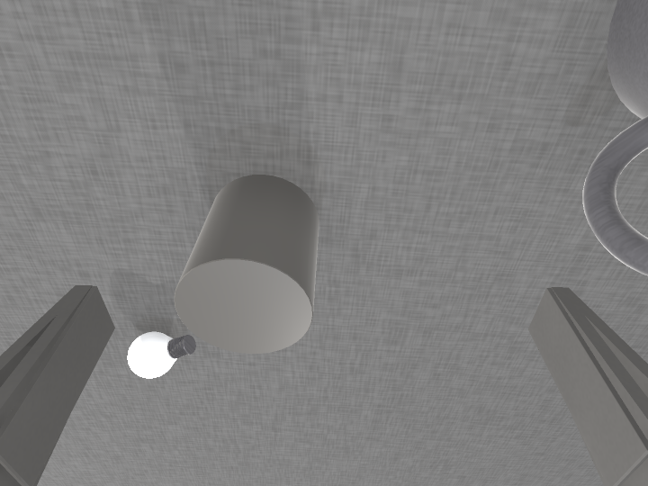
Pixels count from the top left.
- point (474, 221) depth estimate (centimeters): 20.4
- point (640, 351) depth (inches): 10.3
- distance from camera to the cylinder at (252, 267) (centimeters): 14.6
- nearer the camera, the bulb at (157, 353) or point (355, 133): point (355, 133)
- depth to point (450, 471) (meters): 0.370
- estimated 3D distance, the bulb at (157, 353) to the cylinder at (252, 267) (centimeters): 13.3
